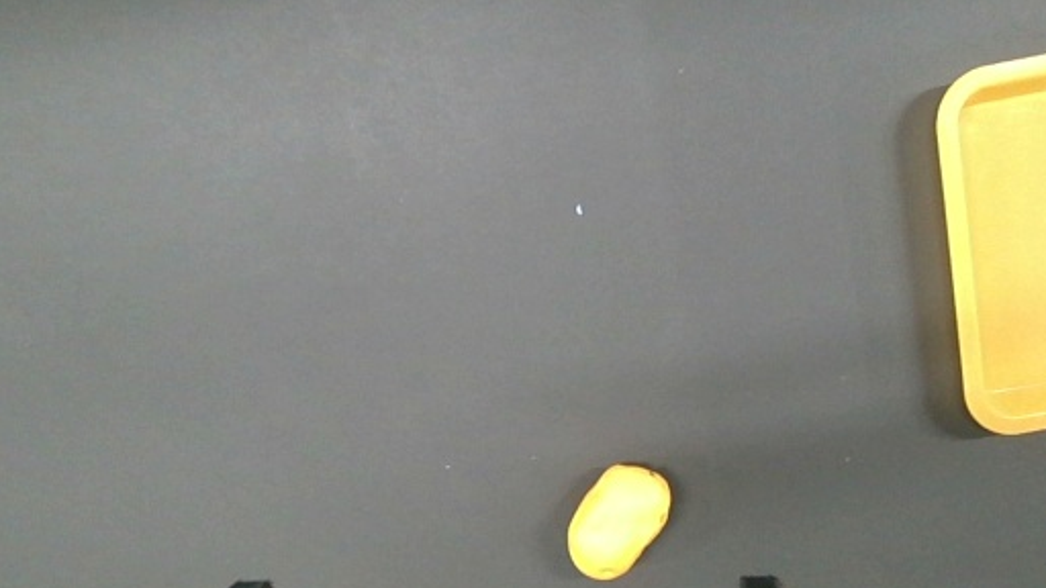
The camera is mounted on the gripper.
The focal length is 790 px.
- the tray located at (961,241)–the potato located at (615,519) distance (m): 0.313
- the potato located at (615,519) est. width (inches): 2.4
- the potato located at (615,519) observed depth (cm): 57.8
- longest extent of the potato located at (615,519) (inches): 3.6
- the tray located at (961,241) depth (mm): 550
